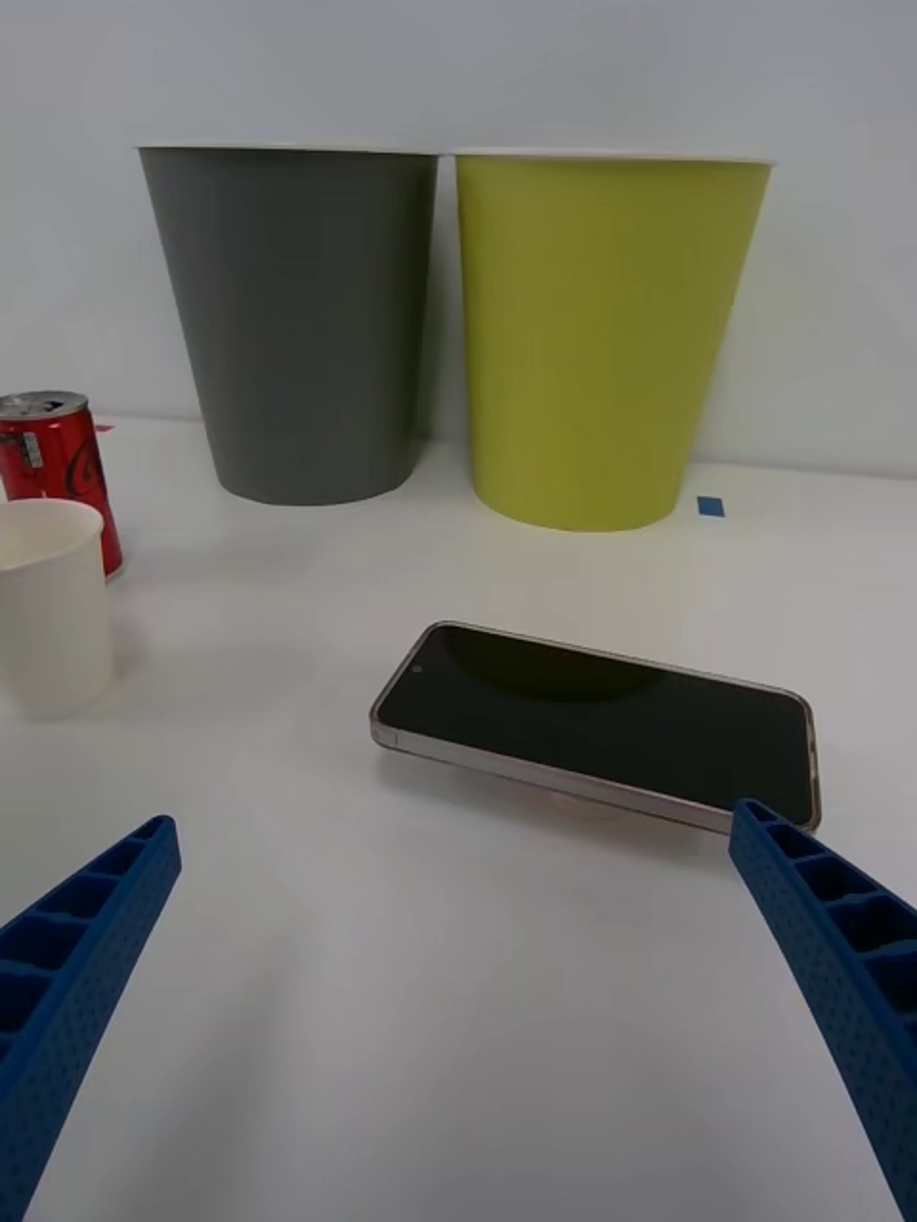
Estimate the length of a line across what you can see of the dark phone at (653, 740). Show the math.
Actual span: about 16.4 cm
Edge pixels: (387, 684), (819, 776)
Apparent span = sqrt((819 - 387)^2 + (776 - 684)^2) = 442 px
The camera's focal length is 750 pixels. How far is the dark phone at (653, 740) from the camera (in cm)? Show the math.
Depth = focal length * actual span / apparent span = 750 * 16.4 / 442 = 27.8 cm
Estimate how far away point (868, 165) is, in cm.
52.4
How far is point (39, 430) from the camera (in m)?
0.38
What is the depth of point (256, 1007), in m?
0.23
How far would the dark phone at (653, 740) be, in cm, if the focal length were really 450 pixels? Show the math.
Depth = focal length * actual span / apparent span = 450 * 16.4 / 442 = 16.7 cm
